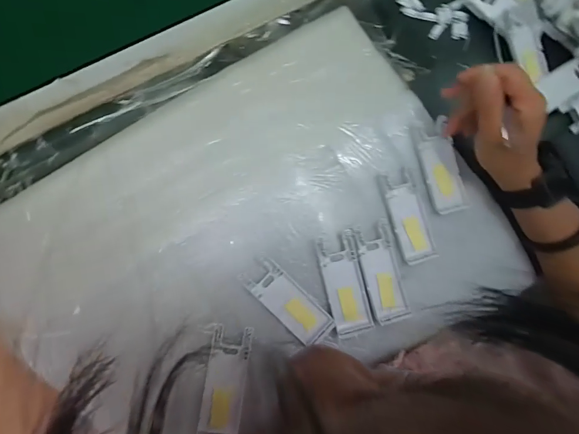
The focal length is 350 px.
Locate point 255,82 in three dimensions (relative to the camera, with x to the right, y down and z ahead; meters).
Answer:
(-0.036, -0.142, 0.366)

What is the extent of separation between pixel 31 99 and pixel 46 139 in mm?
48

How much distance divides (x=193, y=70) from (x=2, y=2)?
1.560 ft

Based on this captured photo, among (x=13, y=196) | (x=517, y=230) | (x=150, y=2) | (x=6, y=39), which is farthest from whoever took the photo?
(x=150, y=2)

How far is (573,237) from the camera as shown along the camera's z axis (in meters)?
0.366

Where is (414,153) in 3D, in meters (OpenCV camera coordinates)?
(0.139, -0.071, 0.388)

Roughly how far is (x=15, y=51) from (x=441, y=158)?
72.1 cm

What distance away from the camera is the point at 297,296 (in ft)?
1.183

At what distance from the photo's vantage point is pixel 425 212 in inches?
15.12

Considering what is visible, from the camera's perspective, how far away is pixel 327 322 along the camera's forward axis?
35.8cm

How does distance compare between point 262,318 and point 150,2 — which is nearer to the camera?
point 262,318

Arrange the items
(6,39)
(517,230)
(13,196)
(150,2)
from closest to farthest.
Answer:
(13,196) → (517,230) → (6,39) → (150,2)

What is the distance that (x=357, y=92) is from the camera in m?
0.382

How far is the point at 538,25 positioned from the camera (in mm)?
414

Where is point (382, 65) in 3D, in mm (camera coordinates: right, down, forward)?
(105, -171, 391)

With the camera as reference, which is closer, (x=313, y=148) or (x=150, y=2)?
(x=313, y=148)

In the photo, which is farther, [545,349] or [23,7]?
[23,7]

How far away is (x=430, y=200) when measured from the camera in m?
0.385

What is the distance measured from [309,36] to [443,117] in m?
0.172

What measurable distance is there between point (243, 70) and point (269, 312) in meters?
0.255

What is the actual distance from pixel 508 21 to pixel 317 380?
0.451m

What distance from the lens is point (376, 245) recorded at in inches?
14.73

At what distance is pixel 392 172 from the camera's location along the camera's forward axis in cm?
38.1
